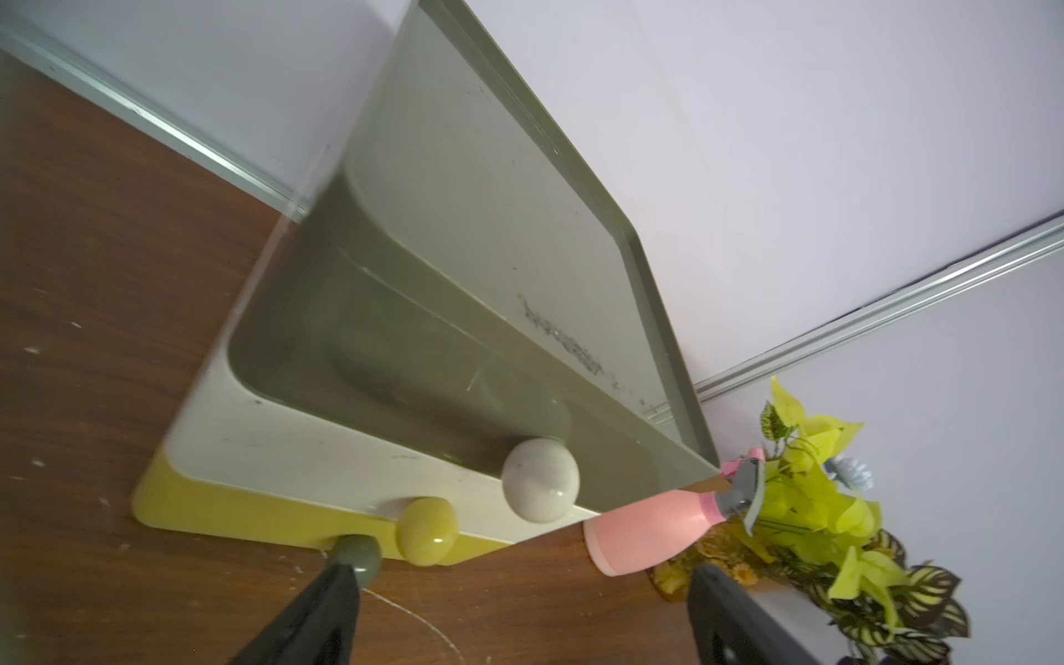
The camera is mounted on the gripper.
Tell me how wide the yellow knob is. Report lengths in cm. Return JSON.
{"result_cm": 2.8}
